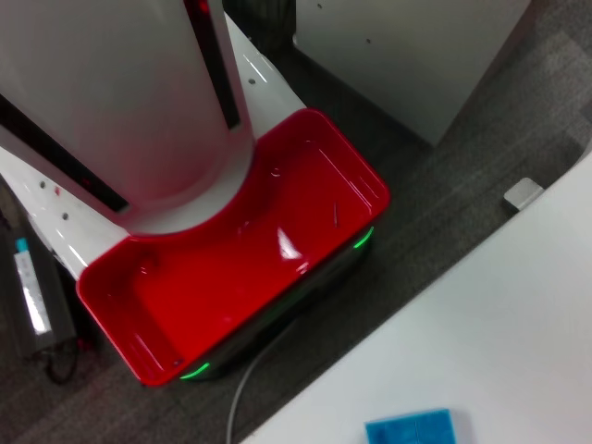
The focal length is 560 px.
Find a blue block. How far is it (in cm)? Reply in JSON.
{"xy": [412, 428], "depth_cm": 20.7}
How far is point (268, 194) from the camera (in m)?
0.737
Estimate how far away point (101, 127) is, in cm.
44.4
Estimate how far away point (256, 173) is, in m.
0.698
